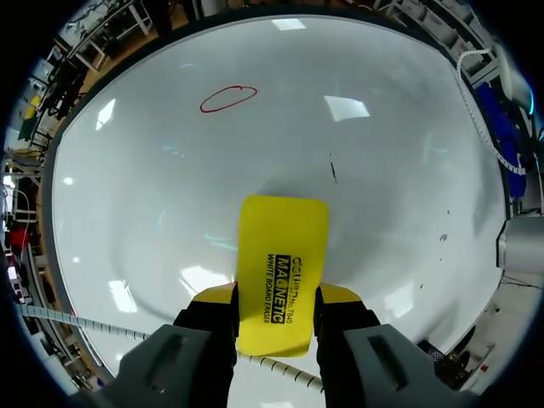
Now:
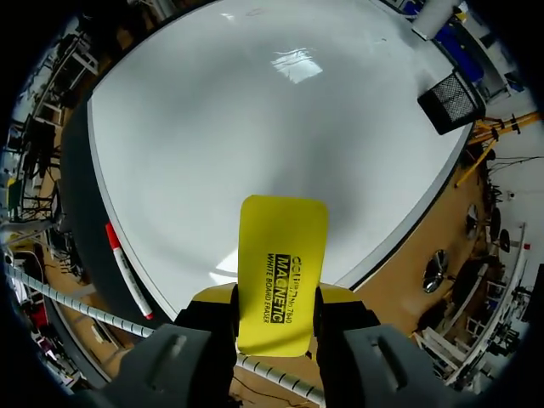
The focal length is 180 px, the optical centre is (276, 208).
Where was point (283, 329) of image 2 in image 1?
moved
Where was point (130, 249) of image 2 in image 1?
[89, 338]
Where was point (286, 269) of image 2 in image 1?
moved
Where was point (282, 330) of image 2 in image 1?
moved
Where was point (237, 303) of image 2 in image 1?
on the gripper
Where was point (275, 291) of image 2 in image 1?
moved
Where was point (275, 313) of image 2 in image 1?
moved
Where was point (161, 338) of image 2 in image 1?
on the gripper
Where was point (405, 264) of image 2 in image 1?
out of view
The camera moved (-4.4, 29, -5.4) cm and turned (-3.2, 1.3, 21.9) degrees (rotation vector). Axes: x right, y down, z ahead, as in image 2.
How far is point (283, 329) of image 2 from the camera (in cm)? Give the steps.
Match in image 1: it moved, so can't triangulate
Estimated depth ≈ 9.2 cm
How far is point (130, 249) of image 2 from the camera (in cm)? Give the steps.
Match in image 1: (89, 338)
Lens distortion: too large to triangulate
Estimated depth ≈ 17.0 cm
